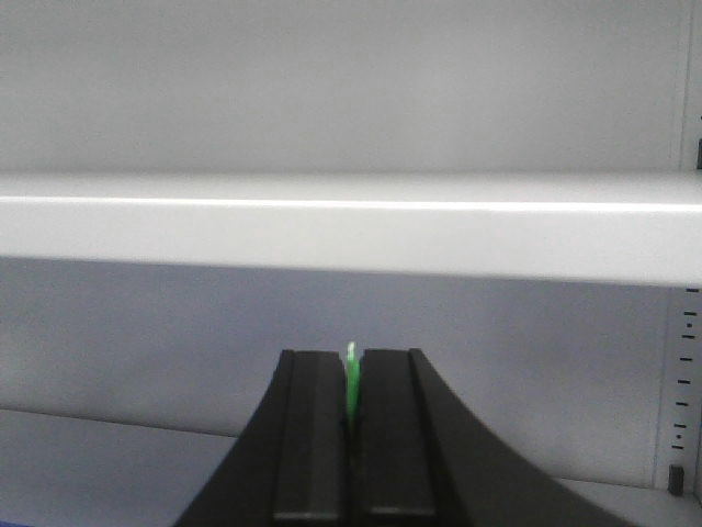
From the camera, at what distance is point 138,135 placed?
54.3 centimetres

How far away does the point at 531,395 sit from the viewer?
48.7 cm

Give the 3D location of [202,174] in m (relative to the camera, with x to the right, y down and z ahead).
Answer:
(-0.145, -0.072, 0.532)

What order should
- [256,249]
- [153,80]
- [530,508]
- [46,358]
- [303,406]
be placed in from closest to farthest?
1. [530,508]
2. [303,406]
3. [256,249]
4. [153,80]
5. [46,358]

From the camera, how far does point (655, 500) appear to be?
0.46m

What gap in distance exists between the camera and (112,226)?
14.9 centimetres

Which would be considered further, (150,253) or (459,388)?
(459,388)

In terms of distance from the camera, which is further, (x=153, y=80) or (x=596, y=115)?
(x=153, y=80)

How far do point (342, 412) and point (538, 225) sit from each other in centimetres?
6.5

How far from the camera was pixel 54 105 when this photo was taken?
1.834 ft

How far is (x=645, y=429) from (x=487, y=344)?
0.485ft

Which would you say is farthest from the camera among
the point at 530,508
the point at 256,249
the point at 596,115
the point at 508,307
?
the point at 508,307

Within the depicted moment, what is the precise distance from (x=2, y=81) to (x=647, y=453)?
717 millimetres

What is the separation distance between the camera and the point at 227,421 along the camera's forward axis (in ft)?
1.86

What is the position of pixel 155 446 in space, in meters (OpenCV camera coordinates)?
(-0.195, 0.199, 0.546)

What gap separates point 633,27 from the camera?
42.6 centimetres

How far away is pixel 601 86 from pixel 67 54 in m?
0.50

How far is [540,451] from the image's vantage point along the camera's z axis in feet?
1.62

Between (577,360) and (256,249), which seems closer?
(256,249)

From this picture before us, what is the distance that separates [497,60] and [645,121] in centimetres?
12.7

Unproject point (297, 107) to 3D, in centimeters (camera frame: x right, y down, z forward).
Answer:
(-4.9, -13.0, 50.1)

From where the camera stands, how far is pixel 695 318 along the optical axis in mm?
438

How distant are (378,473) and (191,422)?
552 mm
